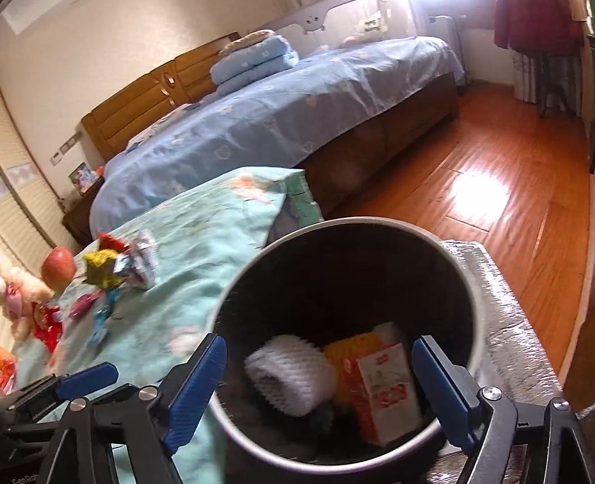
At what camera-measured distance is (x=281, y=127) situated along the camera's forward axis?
69.9cm

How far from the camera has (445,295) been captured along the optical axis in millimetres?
185

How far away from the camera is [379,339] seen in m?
0.236

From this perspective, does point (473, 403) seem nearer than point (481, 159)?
Yes

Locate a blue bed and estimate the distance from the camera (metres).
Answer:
(288, 108), 0.694 metres

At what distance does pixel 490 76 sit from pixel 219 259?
2.467m

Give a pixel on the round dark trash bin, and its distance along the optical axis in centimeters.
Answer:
(469,287), 15.0 centimeters

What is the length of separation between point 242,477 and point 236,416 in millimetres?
44

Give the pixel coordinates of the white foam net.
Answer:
[290, 375]

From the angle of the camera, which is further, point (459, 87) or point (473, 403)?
point (459, 87)

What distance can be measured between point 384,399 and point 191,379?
0.174 metres

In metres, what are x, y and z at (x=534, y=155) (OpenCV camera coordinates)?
(1.075, -0.431, 0.868)

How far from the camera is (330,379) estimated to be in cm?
22.7

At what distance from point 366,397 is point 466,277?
123 millimetres

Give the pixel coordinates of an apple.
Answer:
(57, 266)

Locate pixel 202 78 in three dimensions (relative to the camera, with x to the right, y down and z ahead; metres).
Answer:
(-0.942, -1.597, 2.224)

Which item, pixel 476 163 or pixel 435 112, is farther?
pixel 435 112

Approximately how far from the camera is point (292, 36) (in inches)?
72.74

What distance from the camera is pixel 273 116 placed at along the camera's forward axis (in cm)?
67.9

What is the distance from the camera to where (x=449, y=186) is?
91.7cm

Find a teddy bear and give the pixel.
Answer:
(8, 291)

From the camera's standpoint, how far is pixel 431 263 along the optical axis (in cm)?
19.5
